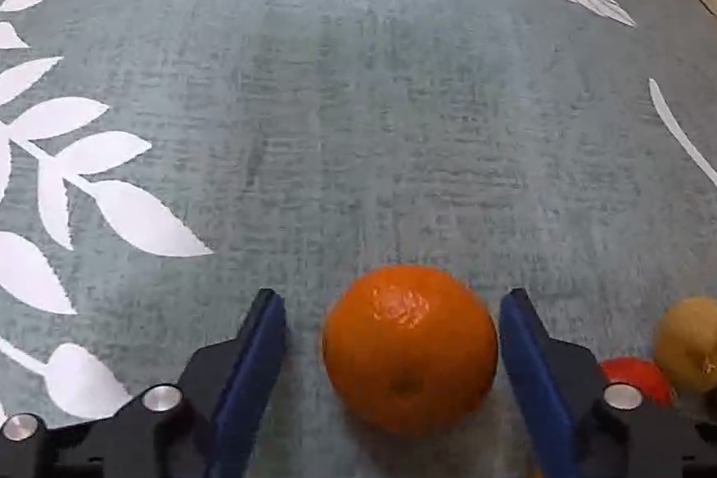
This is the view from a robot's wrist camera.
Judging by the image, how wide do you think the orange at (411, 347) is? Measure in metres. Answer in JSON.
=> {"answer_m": 0.038}
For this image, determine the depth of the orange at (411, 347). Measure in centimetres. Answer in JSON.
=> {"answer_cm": 9.5}
